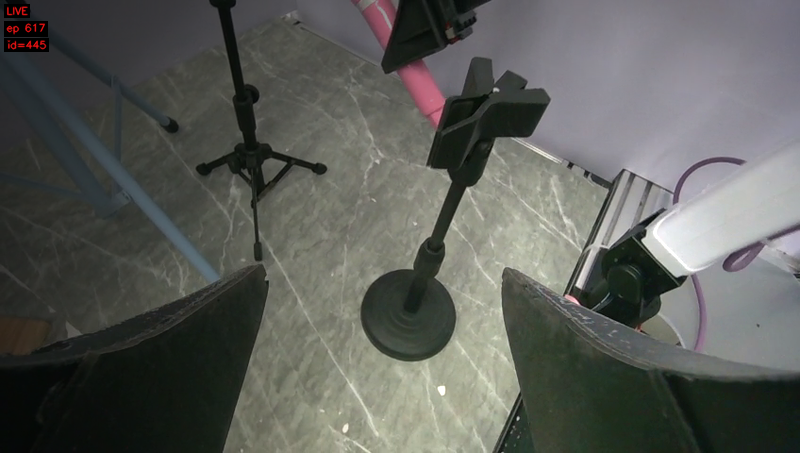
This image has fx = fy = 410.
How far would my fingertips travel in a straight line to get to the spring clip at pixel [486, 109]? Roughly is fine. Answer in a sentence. The straight-line distance between the gripper tips and the spring clip at pixel [486, 109] is 11 cm.
